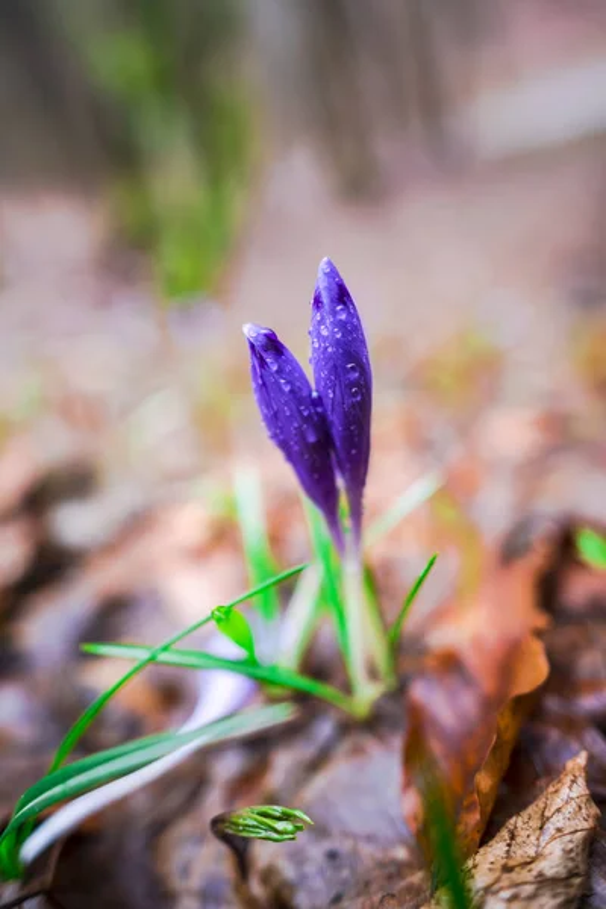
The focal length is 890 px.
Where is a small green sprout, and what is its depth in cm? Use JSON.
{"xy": [256, 829], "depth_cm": 11.6}
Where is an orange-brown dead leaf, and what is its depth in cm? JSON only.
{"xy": [476, 696], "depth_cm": 13.9}
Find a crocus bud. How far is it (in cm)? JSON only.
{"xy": [343, 381], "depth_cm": 12.5}
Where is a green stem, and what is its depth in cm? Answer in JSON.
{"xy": [231, 665], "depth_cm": 13.0}
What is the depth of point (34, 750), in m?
0.150
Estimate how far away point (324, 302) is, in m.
0.121
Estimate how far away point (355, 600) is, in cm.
14.1
